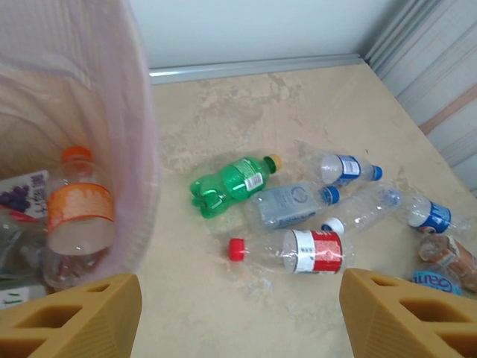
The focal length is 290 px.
How far must the jaws travel forward to reach the level of the orange-labelled bottle at (78, 216) (cm)?

13.3

How much lateral travel brings the tool tip in line with the orange-labelled bottle at (78, 216) (cm)? Use signs: + is right.

-13.4

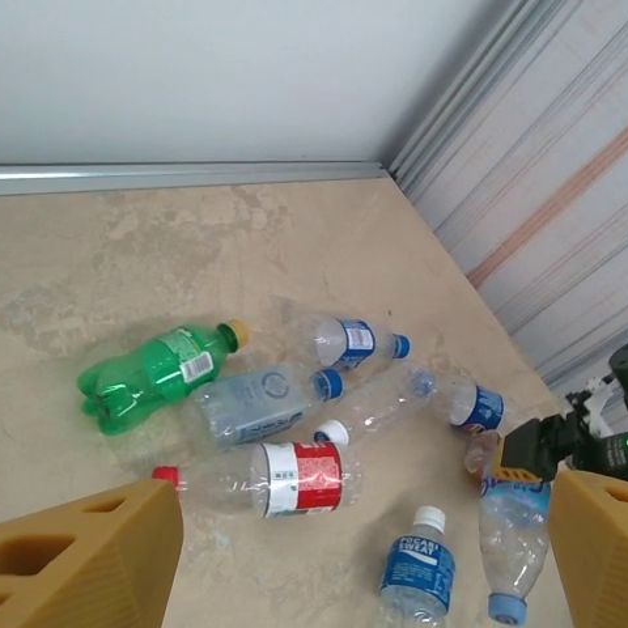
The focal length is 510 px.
How far must the jaws travel forward to reach the level of the red-labelled bottle at (284, 475) (cm)?

25.0

How much lateral travel brings the tool tip in line with the red-labelled bottle at (284, 475) (cm)? Count right as positive.

-6.2

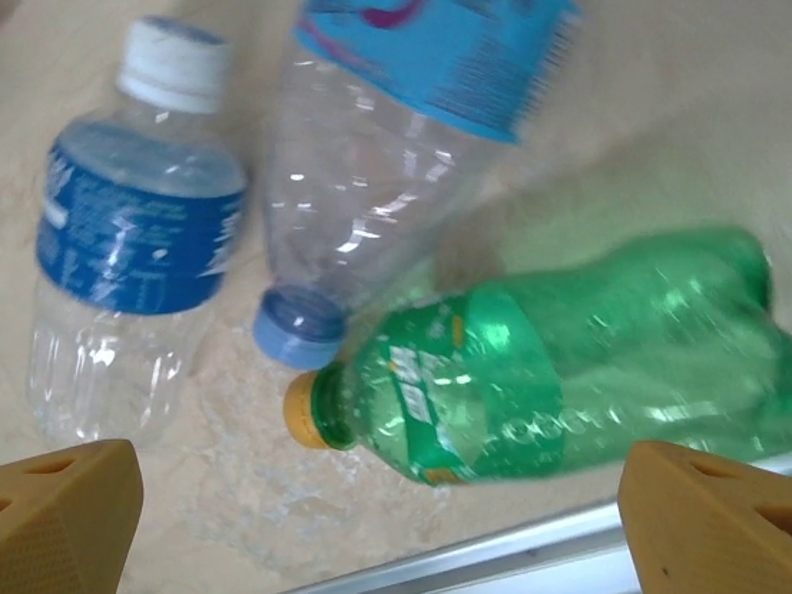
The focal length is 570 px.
How far must the jaws travel forward to reach the level of the green bottle at (566, 382) (cm)?

4.7

How much lateral travel brings the tool tip in line with the green bottle at (566, 382) (cm)? Positive means right.

4.8

